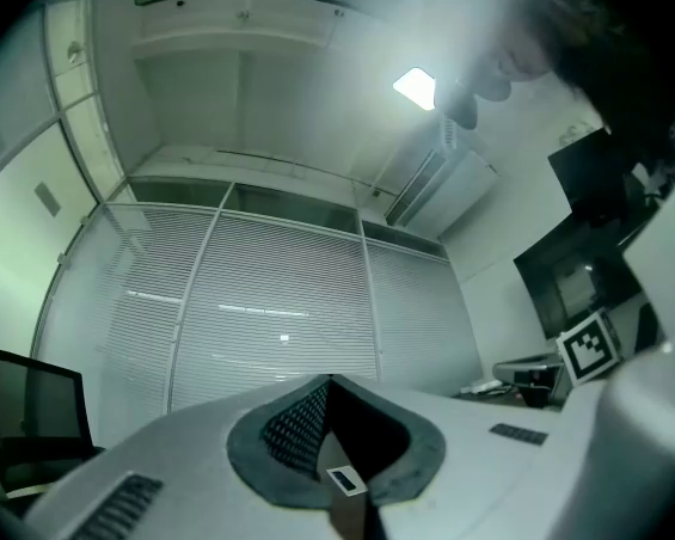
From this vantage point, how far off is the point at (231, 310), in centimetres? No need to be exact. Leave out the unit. 99
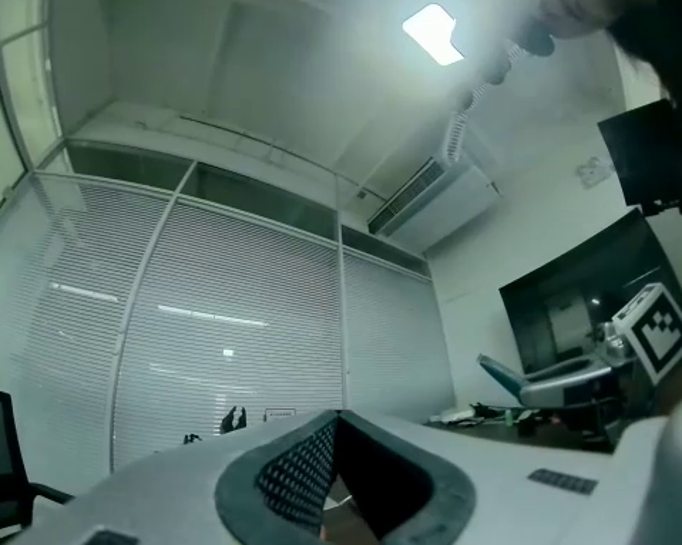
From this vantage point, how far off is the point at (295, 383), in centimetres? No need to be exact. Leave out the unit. 113
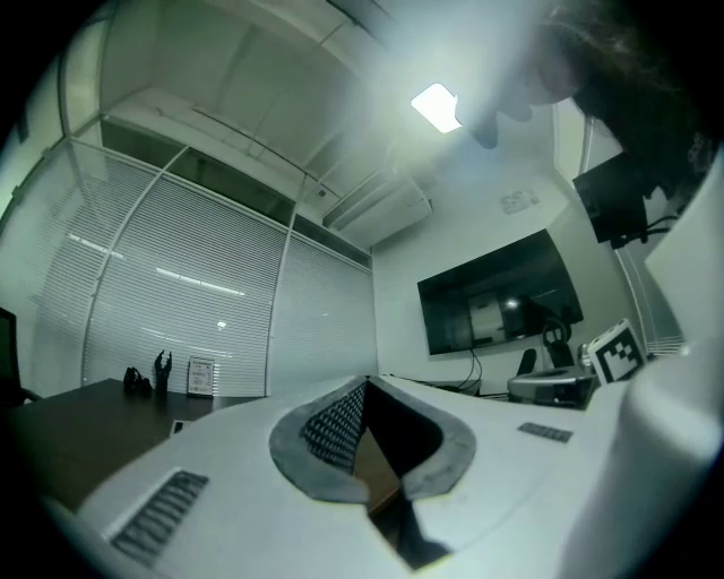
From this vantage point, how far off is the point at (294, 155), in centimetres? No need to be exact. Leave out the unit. 180
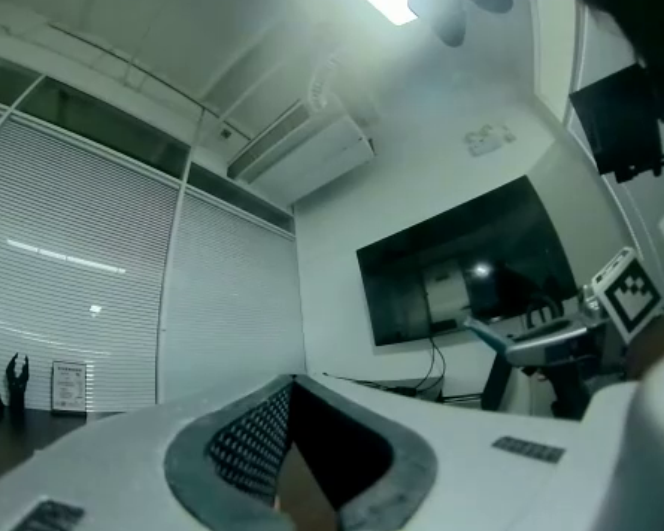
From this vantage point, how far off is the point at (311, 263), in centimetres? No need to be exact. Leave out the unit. 227
